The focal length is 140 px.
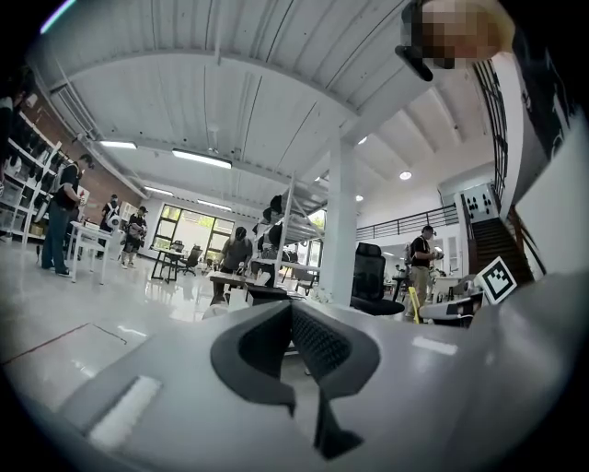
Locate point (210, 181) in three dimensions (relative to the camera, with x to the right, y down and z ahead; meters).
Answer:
(-2.455, -1.571, 3.702)

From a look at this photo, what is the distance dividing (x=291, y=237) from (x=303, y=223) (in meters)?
0.779

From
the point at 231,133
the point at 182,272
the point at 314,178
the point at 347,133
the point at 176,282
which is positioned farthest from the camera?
the point at 182,272

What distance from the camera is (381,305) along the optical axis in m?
1.200

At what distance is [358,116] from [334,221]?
4.466ft

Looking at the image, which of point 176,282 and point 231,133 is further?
point 176,282

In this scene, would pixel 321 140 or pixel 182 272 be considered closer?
pixel 321 140

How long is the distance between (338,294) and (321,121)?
88.51 inches

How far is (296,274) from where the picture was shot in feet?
7.773

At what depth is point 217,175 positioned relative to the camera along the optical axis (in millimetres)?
3400

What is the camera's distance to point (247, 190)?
406.6 centimetres

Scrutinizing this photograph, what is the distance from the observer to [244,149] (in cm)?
243.3

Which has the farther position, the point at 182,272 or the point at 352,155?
the point at 182,272

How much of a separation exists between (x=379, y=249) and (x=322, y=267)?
0.997 metres

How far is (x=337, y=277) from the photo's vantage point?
1.204m

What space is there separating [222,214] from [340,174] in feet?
15.322

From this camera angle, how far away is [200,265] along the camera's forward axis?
463.5 cm

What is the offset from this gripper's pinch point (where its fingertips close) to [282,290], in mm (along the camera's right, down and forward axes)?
(-66, 328, 766)

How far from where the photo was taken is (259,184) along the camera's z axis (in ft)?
12.108

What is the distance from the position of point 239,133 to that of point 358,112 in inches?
74.65

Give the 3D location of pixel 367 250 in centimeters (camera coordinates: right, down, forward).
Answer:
(105.8, 23.9, 178.5)

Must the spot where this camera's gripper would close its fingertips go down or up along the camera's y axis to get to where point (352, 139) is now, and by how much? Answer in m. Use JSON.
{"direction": "up", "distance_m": 1.336}

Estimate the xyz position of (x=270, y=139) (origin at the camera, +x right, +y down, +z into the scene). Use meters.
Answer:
(-0.377, -1.638, 2.150)

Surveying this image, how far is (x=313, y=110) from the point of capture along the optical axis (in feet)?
4.995

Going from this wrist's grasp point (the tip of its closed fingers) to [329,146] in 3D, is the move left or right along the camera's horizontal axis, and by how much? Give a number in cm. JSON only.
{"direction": "right", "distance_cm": 56.7}

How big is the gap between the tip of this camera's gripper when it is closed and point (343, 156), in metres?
1.875

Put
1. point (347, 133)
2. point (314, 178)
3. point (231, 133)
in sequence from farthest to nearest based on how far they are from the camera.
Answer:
point (314, 178) > point (231, 133) > point (347, 133)
